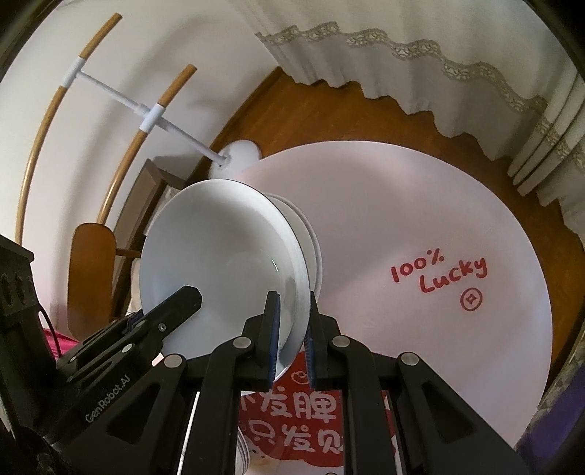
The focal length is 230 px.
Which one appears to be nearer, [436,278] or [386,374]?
[386,374]

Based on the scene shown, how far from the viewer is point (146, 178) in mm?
1081

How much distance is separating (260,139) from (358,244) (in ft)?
3.976

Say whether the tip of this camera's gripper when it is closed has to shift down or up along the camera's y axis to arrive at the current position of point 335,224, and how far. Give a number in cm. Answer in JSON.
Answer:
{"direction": "up", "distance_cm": 5.0}

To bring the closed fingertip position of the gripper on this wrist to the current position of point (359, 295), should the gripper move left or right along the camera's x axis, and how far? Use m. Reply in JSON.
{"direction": "right", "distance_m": 0.065}

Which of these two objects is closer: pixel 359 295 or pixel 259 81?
pixel 359 295

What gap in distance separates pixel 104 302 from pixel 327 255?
0.895m

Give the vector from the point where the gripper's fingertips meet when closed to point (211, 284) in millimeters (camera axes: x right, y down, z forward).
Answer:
(-59, -2, 33)

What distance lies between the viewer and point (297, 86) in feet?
3.904

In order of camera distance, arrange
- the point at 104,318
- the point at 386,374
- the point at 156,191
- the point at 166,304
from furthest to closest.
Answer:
the point at 156,191 → the point at 104,318 → the point at 166,304 → the point at 386,374

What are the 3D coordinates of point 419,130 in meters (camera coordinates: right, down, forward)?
(0.582, -0.484, 0.794)

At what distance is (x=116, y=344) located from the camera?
9.7cm

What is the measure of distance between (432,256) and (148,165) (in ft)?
4.687

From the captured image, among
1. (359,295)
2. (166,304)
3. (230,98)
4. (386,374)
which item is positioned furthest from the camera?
(230,98)

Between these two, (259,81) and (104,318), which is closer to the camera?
(104,318)

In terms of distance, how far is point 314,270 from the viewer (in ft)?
0.479

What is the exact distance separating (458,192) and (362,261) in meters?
0.118

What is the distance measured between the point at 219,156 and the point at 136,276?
2.604 ft

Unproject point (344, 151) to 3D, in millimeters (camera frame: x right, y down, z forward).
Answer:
(61, -94, 225)

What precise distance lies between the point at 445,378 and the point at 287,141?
120.7cm

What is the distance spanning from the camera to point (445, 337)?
0.150 metres

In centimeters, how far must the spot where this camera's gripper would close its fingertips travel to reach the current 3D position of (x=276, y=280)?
2.6

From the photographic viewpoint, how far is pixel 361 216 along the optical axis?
8.18 inches

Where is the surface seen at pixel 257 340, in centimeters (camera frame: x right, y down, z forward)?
(-1.2, 4.0, 8.1)

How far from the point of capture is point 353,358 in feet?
0.213

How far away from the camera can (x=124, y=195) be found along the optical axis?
44.39 inches

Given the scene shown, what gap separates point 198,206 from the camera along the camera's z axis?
0.448ft
